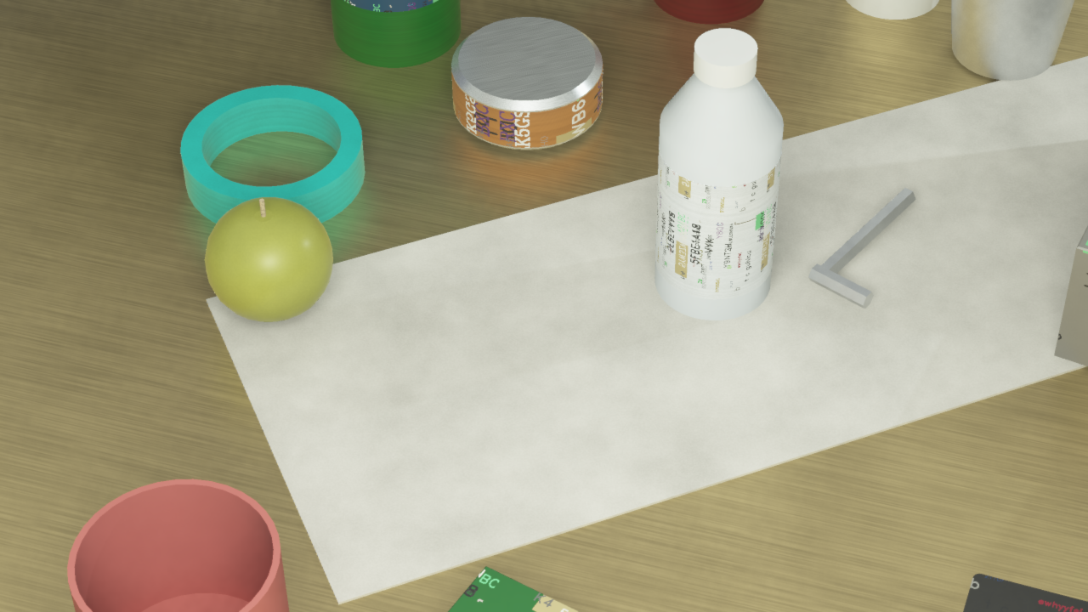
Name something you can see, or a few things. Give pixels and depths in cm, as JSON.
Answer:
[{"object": "bottle", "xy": [718, 184], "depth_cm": 109.4}, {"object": "hex key", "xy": [854, 246], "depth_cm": 118.5}]

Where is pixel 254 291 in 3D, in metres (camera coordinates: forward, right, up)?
(1.123, -0.144, 0.007)

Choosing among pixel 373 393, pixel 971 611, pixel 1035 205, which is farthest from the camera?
pixel 1035 205

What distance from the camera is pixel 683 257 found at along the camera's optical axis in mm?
1135

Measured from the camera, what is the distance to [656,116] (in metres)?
1.281

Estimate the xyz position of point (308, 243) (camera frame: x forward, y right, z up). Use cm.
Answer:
(112.8, -11.8, 3.1)

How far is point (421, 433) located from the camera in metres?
1.103

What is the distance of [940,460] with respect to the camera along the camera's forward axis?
108.8 cm

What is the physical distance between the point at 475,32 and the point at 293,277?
0.749 ft

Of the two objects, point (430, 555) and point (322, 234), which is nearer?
point (430, 555)

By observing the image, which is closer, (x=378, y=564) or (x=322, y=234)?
(x=378, y=564)

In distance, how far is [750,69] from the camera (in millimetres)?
1072

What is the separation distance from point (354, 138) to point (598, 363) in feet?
0.660

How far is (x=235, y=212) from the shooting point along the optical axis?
1137mm

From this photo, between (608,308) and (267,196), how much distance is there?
0.630ft

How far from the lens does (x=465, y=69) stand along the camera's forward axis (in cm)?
125.7

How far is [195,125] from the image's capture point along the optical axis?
1.241m

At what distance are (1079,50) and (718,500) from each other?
0.417 meters
